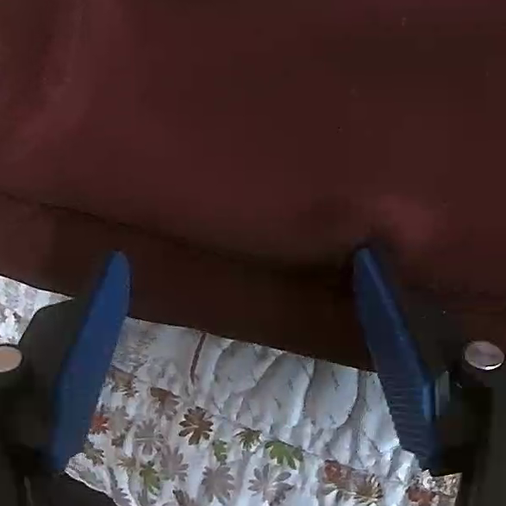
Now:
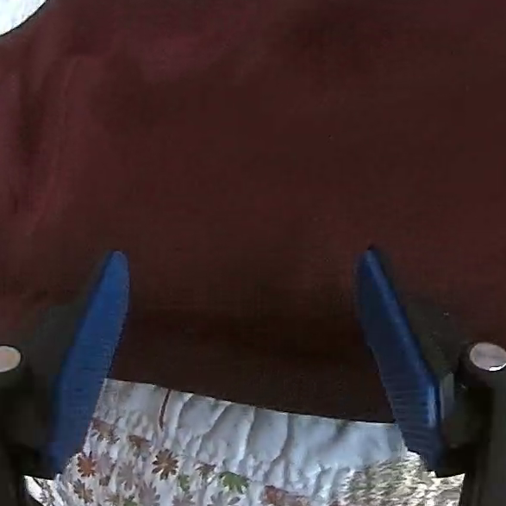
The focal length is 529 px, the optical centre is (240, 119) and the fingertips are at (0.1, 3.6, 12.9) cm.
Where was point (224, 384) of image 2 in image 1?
[273, 332]
